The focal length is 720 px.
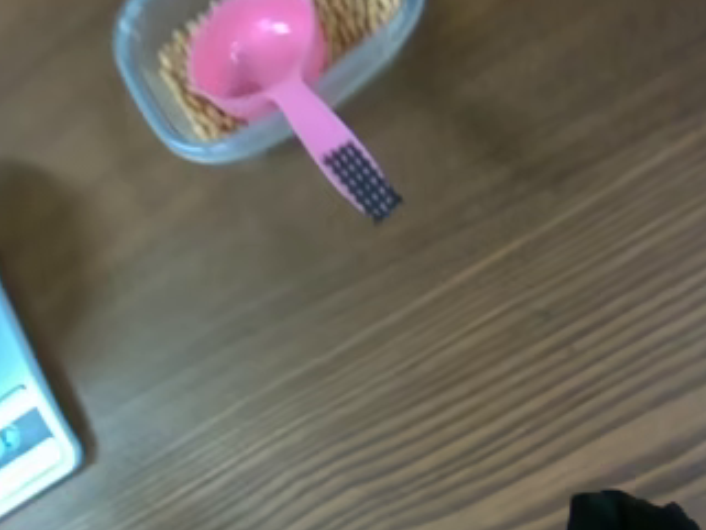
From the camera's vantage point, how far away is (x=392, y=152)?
41.6 cm

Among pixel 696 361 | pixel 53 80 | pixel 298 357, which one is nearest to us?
pixel 696 361

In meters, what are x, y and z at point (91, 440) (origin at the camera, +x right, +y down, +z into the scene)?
(-0.165, 0.112, 0.432)

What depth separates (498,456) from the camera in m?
0.387

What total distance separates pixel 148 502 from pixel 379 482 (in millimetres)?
142

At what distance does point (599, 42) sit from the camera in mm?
401

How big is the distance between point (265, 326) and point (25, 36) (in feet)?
0.902

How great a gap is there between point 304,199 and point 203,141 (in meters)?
0.083

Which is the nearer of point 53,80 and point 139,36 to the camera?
point 139,36

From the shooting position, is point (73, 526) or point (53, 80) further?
point (53, 80)

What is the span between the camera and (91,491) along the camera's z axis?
0.428 m

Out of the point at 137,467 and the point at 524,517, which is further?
the point at 137,467

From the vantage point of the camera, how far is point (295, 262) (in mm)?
420

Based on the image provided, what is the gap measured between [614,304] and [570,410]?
0.058 metres

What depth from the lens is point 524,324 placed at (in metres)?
0.392

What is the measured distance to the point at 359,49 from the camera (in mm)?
347

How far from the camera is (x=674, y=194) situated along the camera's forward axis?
15.19 inches

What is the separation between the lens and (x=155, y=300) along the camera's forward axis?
434 millimetres

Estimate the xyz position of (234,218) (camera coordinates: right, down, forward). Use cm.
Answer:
(-7.3, -2.8, 43.0)

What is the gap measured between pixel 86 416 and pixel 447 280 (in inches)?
9.38

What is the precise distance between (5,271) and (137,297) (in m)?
0.104

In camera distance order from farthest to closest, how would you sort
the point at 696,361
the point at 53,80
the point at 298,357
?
the point at 53,80, the point at 298,357, the point at 696,361

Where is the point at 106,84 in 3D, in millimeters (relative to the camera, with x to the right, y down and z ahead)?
(-165, -121, 459)
